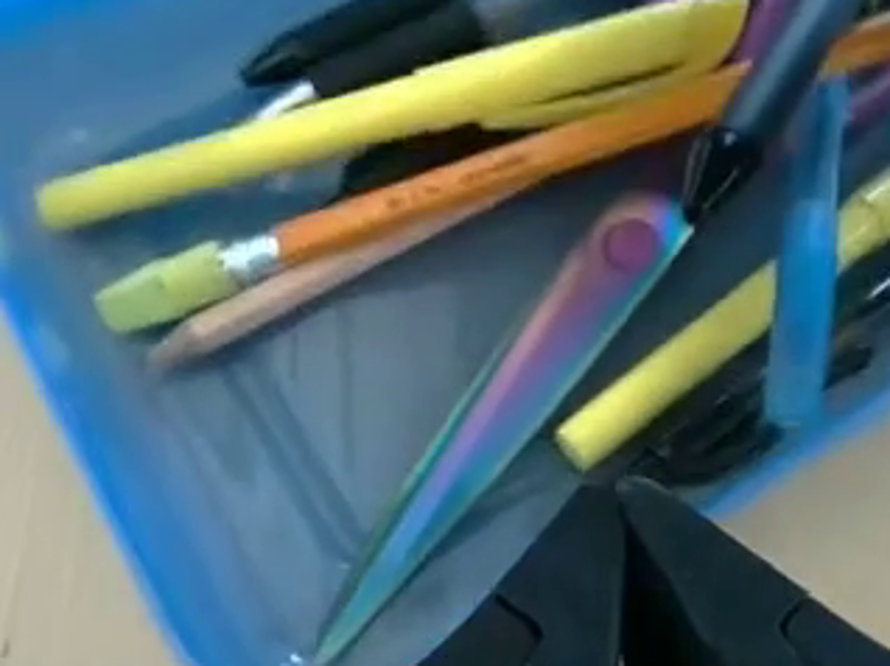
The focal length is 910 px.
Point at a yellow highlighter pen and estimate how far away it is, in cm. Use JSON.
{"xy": [558, 60], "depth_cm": 15.1}
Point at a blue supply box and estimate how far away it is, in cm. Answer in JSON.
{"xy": [247, 454], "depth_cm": 16.8}
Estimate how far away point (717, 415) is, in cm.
16.6
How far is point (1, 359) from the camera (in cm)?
18.1
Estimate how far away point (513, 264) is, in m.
0.178
